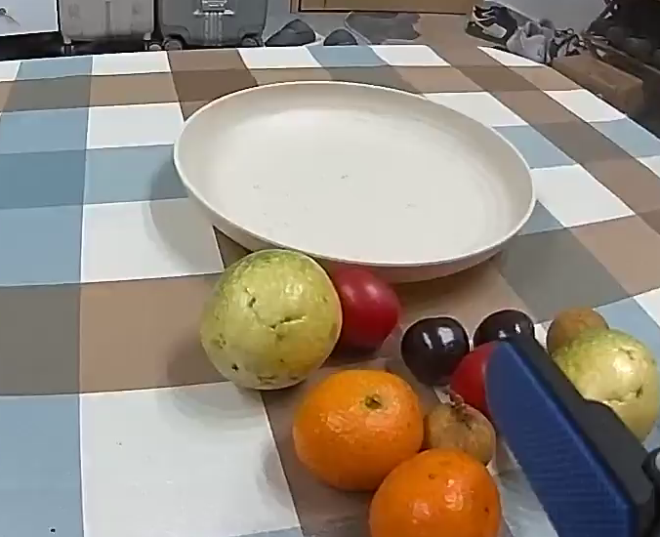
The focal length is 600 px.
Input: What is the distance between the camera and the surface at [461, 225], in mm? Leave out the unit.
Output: 340
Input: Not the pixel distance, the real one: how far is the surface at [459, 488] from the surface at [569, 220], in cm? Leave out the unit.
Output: 26.2
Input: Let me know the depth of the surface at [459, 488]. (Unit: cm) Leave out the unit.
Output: 17.7
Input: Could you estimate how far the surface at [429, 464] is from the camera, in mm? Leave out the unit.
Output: 185
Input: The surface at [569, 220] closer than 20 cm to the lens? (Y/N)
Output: N
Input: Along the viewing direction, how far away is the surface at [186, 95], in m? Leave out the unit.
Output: 0.474
